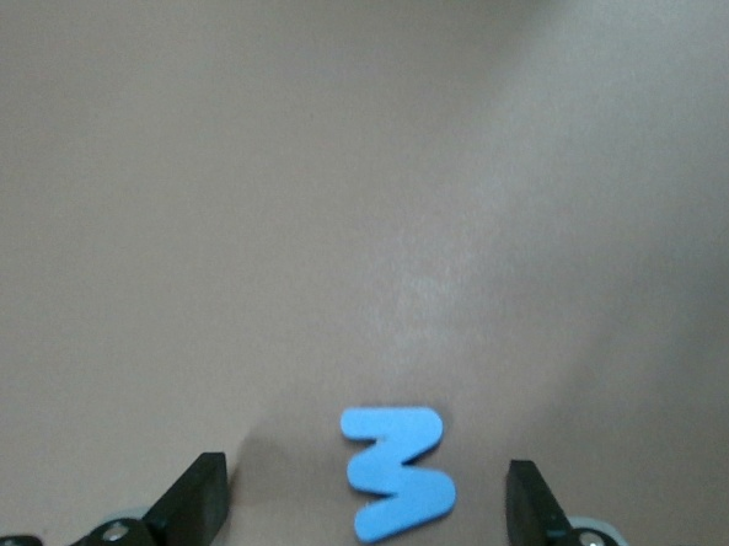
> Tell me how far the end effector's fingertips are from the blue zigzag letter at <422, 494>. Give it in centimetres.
3.0
